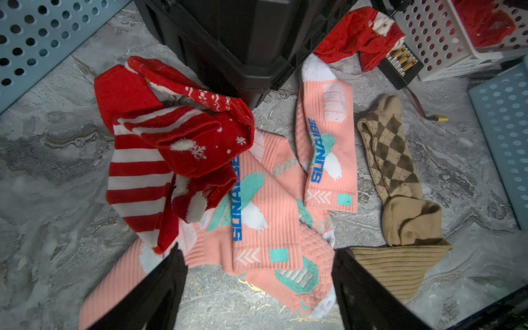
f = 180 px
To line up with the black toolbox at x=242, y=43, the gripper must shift left.
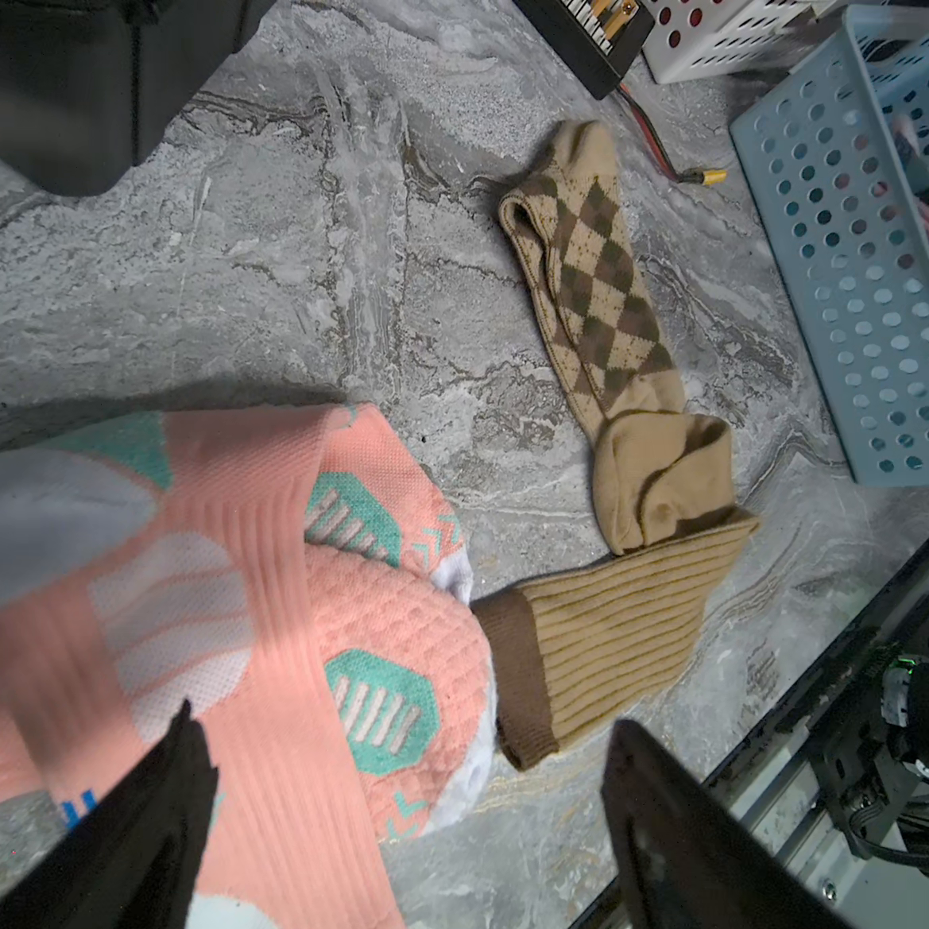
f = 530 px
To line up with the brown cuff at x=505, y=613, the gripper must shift right.
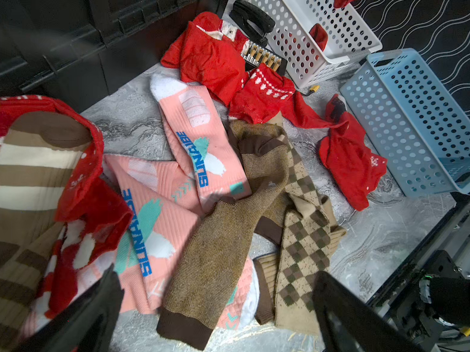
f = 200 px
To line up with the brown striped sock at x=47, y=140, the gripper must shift left.
